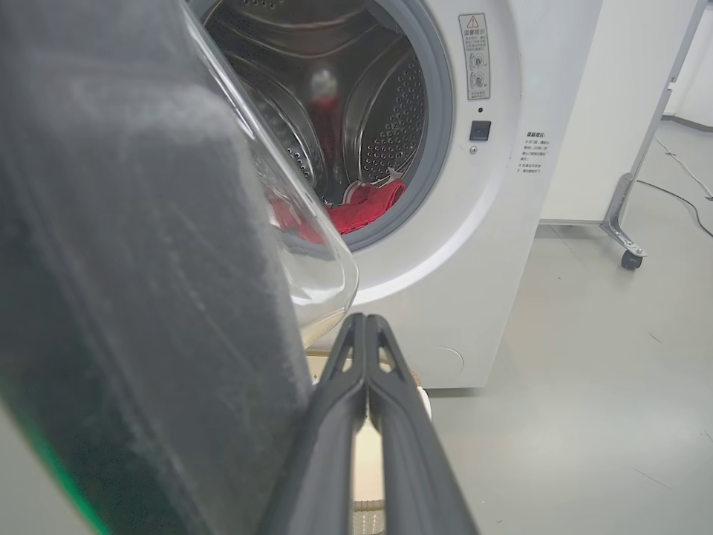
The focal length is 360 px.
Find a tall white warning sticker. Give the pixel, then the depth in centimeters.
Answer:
(475, 55), 34.7 centimeters

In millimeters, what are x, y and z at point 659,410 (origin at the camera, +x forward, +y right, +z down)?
(555, 492, 232)

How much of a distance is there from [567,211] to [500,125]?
78.7 cm

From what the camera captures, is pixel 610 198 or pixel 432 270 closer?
pixel 432 270

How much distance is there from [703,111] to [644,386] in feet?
8.40

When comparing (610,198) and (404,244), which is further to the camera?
(610,198)

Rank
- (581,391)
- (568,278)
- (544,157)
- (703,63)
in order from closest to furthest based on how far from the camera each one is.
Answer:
(544,157) < (581,391) < (568,278) < (703,63)

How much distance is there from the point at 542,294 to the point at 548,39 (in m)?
0.60

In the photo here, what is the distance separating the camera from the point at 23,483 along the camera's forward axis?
0.43 meters

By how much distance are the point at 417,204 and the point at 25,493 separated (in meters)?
0.60

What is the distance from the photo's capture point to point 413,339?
54.7cm

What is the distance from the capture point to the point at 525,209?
424 mm

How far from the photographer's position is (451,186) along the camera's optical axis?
421 mm

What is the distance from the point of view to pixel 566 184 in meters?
0.98

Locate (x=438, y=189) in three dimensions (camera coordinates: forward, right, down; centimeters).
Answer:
(42.5, 9.7, -9.0)

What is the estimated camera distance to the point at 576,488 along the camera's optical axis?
46.3cm

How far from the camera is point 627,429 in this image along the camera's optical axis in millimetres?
531

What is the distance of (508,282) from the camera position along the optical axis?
0.48 metres
